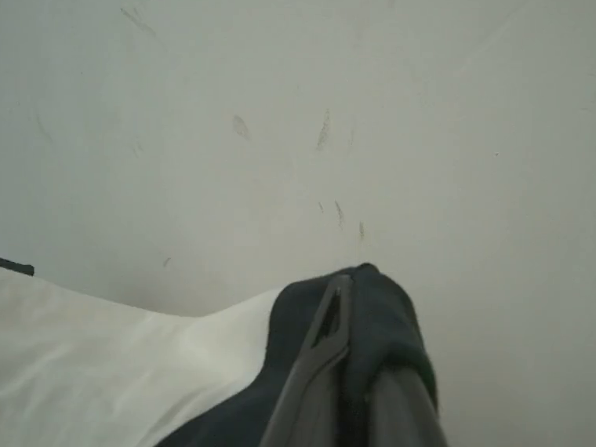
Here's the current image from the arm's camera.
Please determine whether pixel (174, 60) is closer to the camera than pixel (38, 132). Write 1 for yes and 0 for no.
1
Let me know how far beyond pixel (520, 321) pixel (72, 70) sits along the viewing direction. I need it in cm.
Around 8.6 cm.
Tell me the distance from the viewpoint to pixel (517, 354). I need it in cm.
Around 23.8 cm.
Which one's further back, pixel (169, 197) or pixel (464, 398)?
Pixel (169, 197).
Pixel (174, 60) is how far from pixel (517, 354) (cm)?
Around 30.3 cm.
